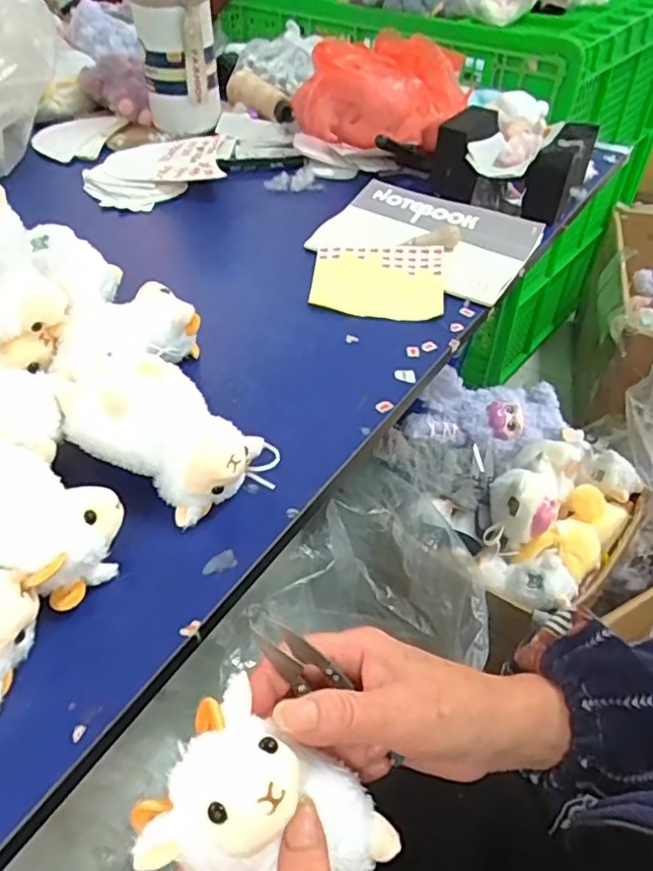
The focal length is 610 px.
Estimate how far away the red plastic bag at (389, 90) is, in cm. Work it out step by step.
Edges: (291, 100), (467, 100)
Actual span ~ 22.4 cm
Span in the image = 467 - 291 = 176 px
Depth = focal length * actual span / span in the image = 610 * 22.4 / 176 = 77.6 cm
